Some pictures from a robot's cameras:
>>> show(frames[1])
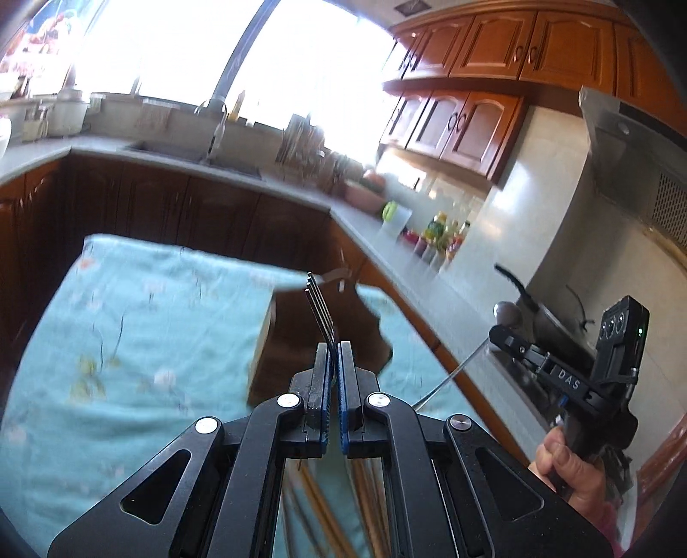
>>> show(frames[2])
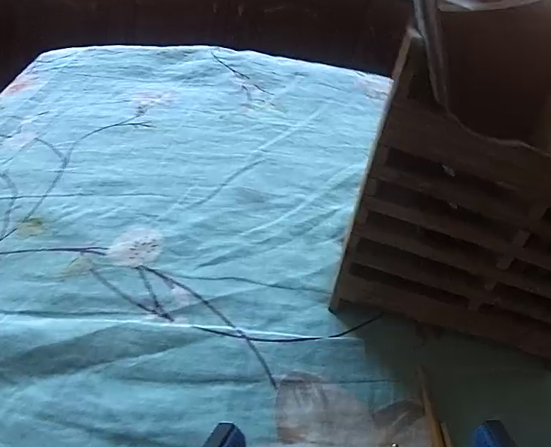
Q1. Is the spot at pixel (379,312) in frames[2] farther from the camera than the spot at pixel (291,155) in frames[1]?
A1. No.

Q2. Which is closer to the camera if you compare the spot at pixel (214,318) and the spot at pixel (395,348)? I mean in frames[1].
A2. The spot at pixel (214,318).

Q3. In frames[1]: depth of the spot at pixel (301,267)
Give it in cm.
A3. 146.0cm.

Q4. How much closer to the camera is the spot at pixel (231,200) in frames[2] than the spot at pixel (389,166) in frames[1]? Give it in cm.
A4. 160.3cm.

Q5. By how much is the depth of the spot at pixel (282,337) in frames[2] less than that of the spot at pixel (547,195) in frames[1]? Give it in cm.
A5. 44.9cm.

